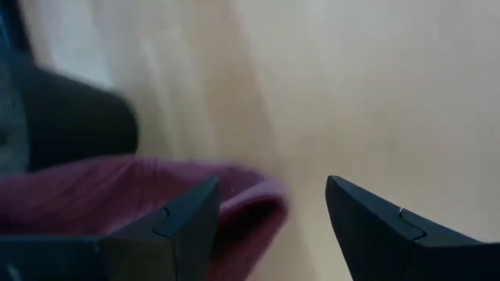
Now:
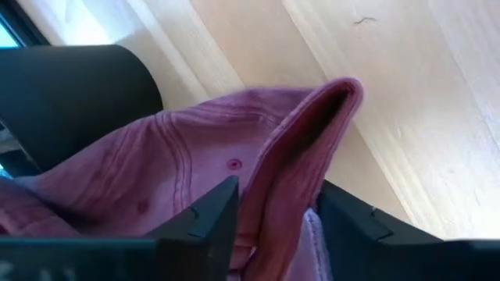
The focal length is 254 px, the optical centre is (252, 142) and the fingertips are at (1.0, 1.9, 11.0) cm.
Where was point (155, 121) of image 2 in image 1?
[141, 163]
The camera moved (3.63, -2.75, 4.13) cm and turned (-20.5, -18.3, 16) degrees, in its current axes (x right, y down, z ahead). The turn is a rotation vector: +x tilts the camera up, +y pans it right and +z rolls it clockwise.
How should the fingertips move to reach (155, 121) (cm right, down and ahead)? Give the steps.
In image 1: (141, 163)
Lens distortion: small
Without the rotation = (141, 163) rotated by (20.5, 18.3, -16) degrees = (224, 90)
Disparity in x = 224 − 155 = 69 px
Pixels from centre = 224 − 252 = -28 px
Depth = (focal length × move right − pixels from centre × move ahead) ÷ disparity = (254 × 3.63 − (-28) × 4.13) ÷ 69 = (922.02 − (-115.64)) ÷ 69 = 1037.66 ÷ 69 = 15.0 cm
Right of the camera = (x − centre x) × depth ÷ focal length = (155 − 252) × 15.0 ÷ 254 = -5.7 cm
Down from the camera = (y − centre y) × depth ÷ focal length = (121 − 142) × 15.0 ÷ 254 = -1.2 cm
From the fingertips = (right, down, depth) − fingertips = (-5.7, -1.2, 15.0) − (1.0, 1.9, 11.0) = (-6.7, -3.1, 4.0) cm
Would the fingertips close on that exact spot? no
